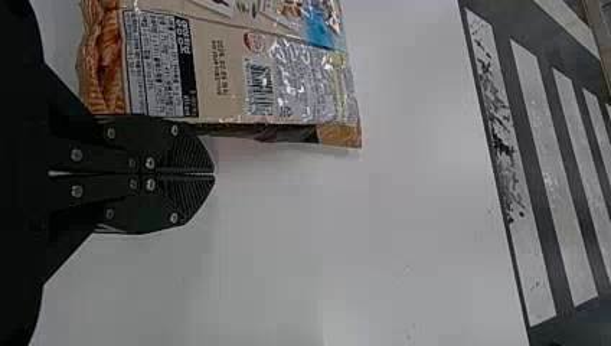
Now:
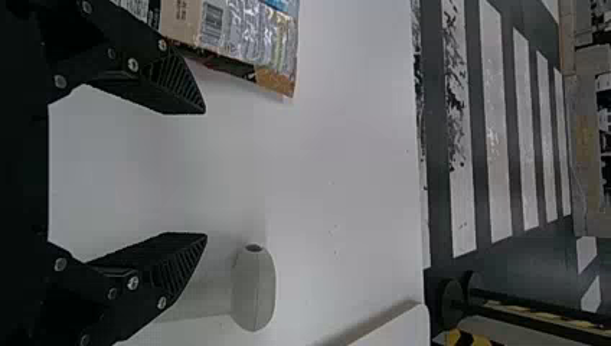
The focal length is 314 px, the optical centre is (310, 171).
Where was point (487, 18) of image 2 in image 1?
[523, 60]
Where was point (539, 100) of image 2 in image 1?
[597, 138]
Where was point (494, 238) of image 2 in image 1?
[577, 301]
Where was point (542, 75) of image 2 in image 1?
[594, 112]
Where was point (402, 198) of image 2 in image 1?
[493, 275]
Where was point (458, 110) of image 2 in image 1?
[508, 155]
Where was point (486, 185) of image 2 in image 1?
[553, 236]
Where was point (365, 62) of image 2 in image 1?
[426, 109]
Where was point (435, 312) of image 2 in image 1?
out of view
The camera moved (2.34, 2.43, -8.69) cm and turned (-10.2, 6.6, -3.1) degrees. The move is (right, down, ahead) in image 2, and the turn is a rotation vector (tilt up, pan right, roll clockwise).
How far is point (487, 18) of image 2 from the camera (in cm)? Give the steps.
Same point in image 1: (523, 60)
Lens distortion: small
Without the rotation = (523, 60) rotated by (10.2, -6.6, 3.1) degrees = (495, 14)
Shift in x = 495 - 487 = 8 px, too small to triangulate
Depth by eye: about 292.6 cm
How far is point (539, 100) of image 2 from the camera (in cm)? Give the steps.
Same point in image 1: (597, 138)
Lens distortion: small
Without the rotation = (597, 138) rotated by (10.2, -6.6, 3.1) degrees = (546, 99)
Shift in x = 546 - 539 = 7 px, too small to triangulate
Depth by eye: about 399.1 cm
